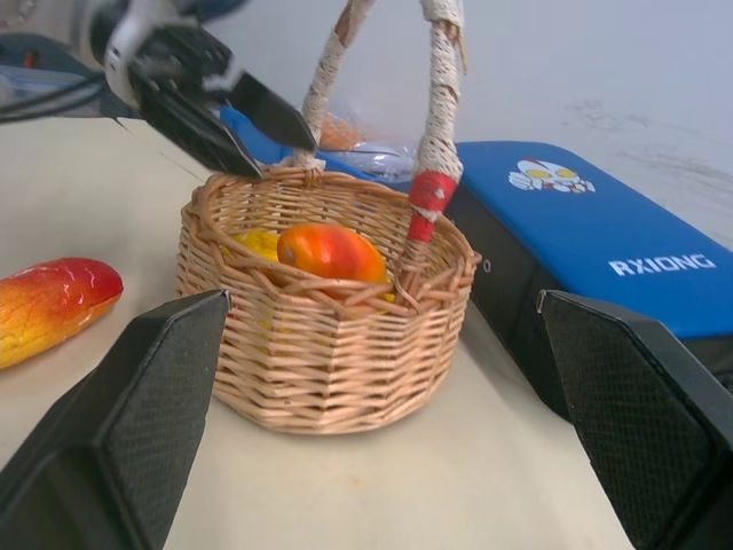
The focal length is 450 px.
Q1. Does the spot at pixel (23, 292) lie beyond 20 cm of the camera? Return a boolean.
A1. True

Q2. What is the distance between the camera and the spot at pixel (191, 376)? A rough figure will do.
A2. 8 cm.

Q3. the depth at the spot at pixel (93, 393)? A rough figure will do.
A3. 6 cm.

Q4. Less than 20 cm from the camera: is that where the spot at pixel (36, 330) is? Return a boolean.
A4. False

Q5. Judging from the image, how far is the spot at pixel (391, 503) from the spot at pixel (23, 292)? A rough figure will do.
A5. 23 cm.

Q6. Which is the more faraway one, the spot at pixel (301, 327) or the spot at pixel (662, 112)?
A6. The spot at pixel (662, 112).

